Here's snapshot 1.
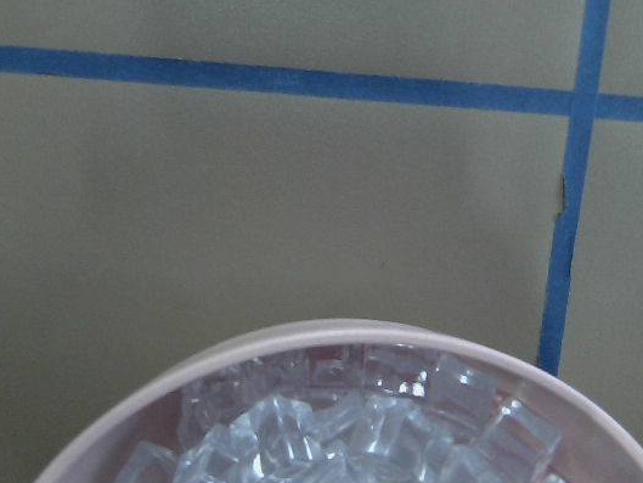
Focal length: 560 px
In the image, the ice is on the right.
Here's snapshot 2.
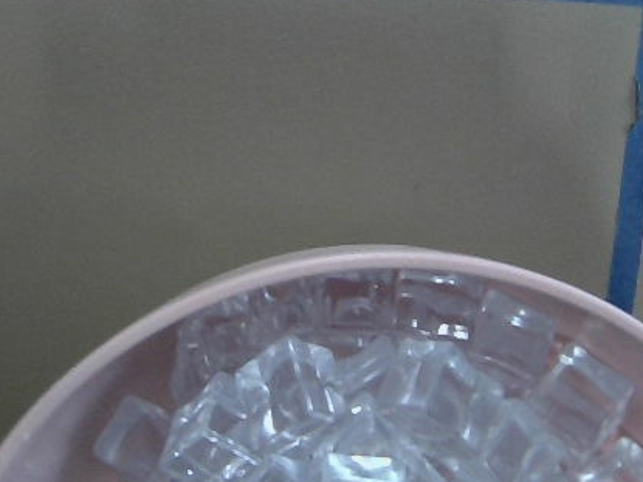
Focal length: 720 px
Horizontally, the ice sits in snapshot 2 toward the right.
